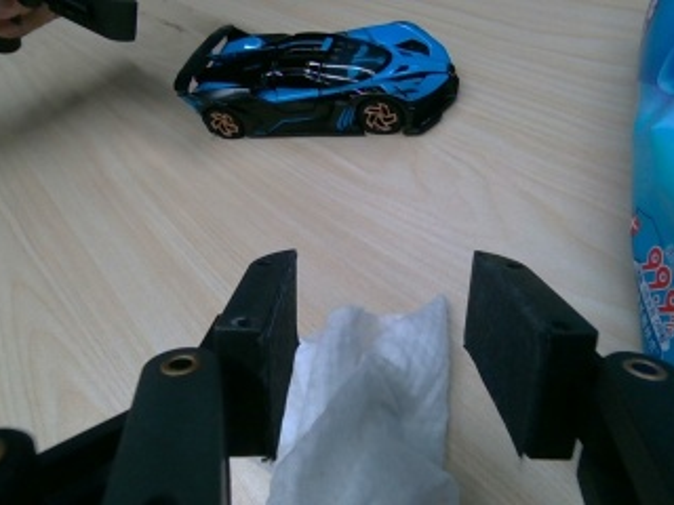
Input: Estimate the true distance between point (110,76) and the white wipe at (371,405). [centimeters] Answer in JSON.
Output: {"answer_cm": 34.2}
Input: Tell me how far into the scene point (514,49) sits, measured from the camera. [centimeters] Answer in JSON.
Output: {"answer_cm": 25.1}
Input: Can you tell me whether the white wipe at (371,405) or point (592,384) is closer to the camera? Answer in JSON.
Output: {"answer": "point (592,384)"}
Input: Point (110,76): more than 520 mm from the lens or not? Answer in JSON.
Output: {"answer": false}
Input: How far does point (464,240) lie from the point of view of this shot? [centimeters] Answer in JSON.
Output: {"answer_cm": 18.1}
